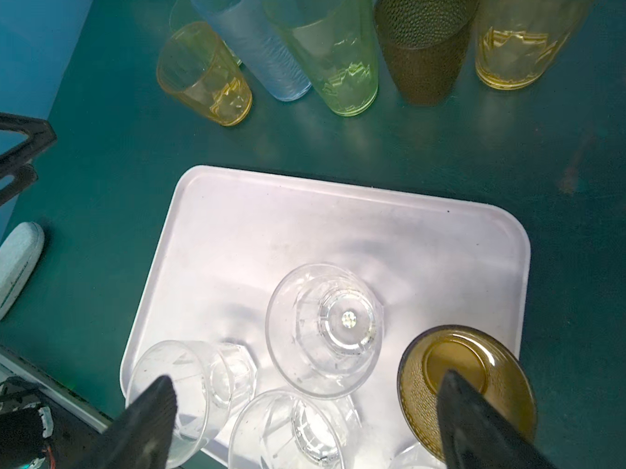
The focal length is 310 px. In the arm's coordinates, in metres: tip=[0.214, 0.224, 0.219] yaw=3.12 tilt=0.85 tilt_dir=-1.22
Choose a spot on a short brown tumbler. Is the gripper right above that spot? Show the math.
Short brown tumbler: pixel (428, 1)
Spot straight below the gripper: (385, 342)
Error right in the picture ≈ 0.066 m
Error up in the picture ≈ 0.251 m
Picture right, in the arm's axes = (cos(yaw), sin(yaw)) = (cos(3.12), sin(3.12)) = (-1.000, 0.022)
Picture up, in the arm's axes = (-sin(yaw), cos(yaw)) = (-0.022, -1.000)
Move = error right × picture right + error up × picture up = 0.066 × (-1.000, 0.022) + 0.251 × (-0.022, -1.000) = (-0.072, -0.250) m
Target = tip + move = (0.214, 0.224) + (-0.072, -0.250) = (0.142, -0.026) m
Distance to move = √((-0.072)² + (-0.250)²) = 0.260 m
Lined up (within 0.02 m)? 0.260 ≥ 0.02, so no
